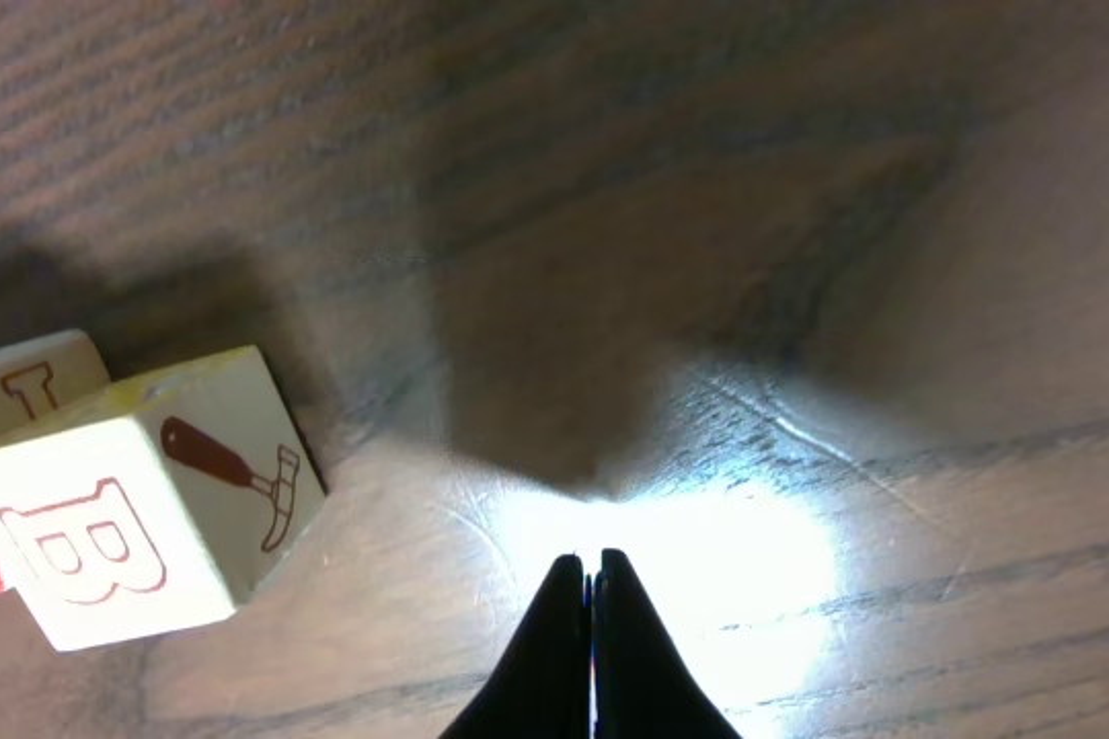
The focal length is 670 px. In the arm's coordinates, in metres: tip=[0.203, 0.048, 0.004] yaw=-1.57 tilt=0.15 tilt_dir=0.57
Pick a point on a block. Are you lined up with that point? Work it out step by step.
Block: pixel (142, 501)
Spot straight below the gripper: (590, 537)
Error right in the picture ≈ -0.054 m
Error up in the picture ≈ 0.020 m
Picture right, in the arm's axes = (cos(yaw), sin(yaw)) = (cos(-1.57), sin(-1.57)) = (0.001, -1.000)
Picture up, in the arm's axes = (-sin(yaw), cos(yaw)) = (1.000, 0.001)
Move = error right × picture right + error up × picture up = -0.054 × (0.001, -1.000) + 0.020 × (1.000, 0.001) = (0.020, 0.054) m
Goal = tip + move = (0.203, 0.048) + (0.020, 0.054) = (0.223, 0.102) m
Distance to move = √(0.020² + 0.054²) = 0.058 m
Lined up (within 0.02 m)? 0.058 ≥ 0.02, so no
